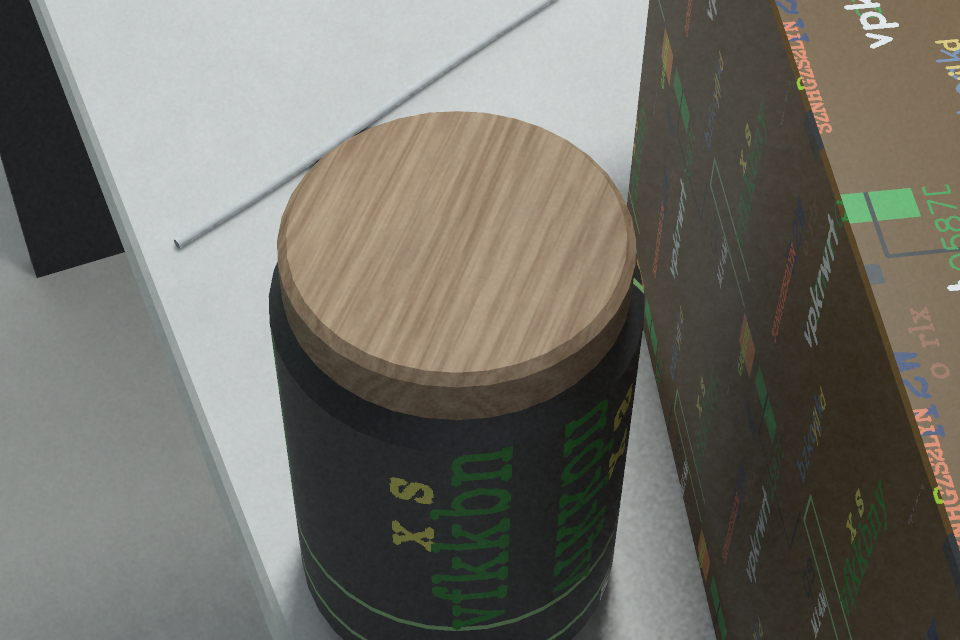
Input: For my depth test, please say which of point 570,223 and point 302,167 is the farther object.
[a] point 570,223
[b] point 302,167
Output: [b] point 302,167
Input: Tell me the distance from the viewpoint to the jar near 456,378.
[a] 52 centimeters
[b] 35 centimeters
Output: [b] 35 centimeters
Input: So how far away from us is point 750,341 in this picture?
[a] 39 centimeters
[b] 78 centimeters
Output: [a] 39 centimeters
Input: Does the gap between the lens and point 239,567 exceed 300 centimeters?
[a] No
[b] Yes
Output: [a] No
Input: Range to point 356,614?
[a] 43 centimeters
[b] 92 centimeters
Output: [a] 43 centimeters
